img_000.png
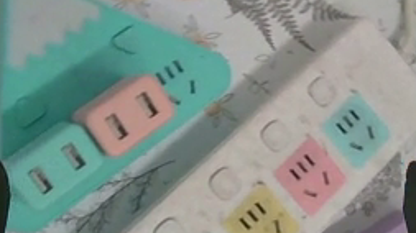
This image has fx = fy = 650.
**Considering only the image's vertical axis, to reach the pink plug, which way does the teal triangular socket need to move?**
down

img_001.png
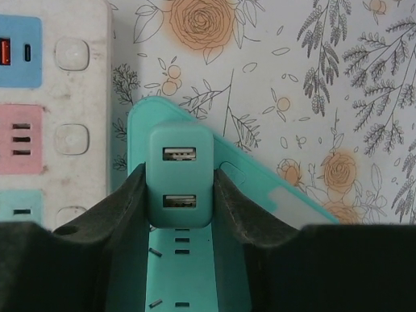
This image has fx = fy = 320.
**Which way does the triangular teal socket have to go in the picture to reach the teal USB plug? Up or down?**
up

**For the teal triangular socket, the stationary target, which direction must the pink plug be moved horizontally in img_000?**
left

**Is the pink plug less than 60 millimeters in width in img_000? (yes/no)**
Yes

